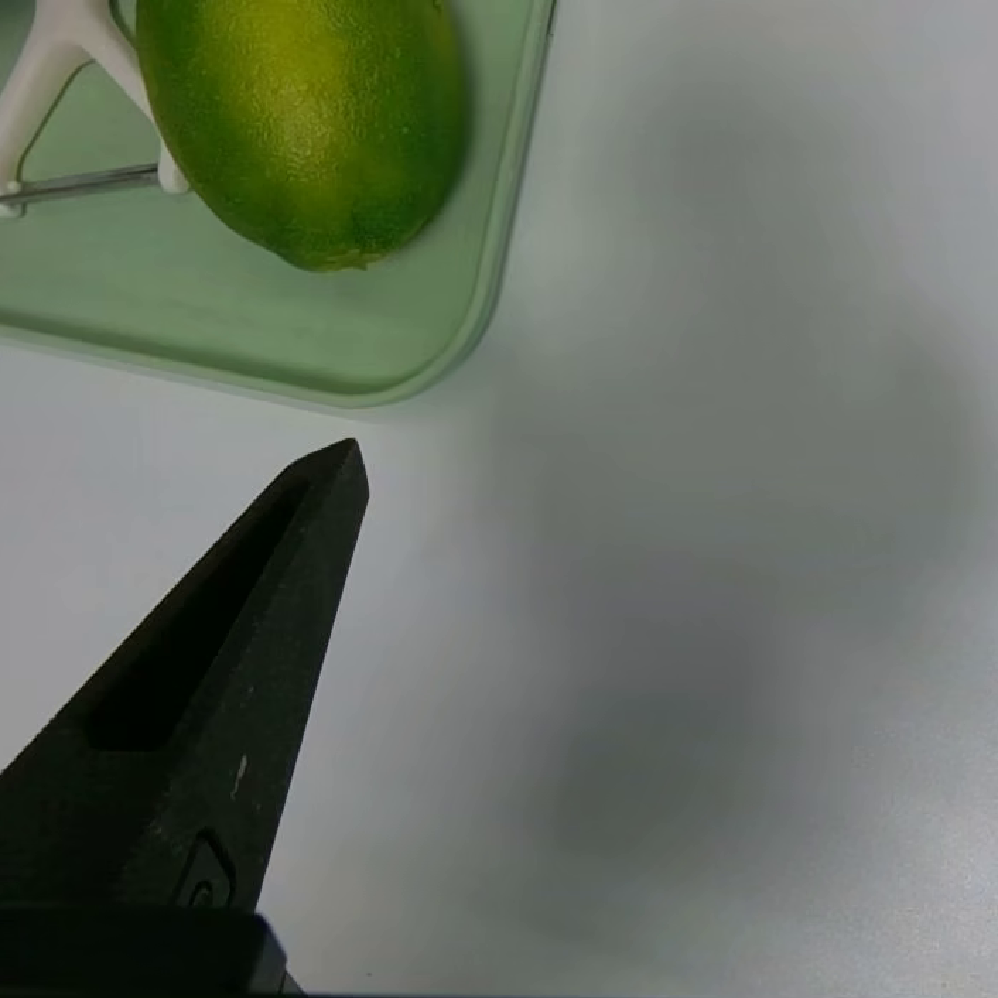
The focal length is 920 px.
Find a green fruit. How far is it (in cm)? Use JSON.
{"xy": [307, 89], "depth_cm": 17.6}
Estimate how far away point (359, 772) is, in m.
0.239
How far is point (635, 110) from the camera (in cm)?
21.9
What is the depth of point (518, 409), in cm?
22.7
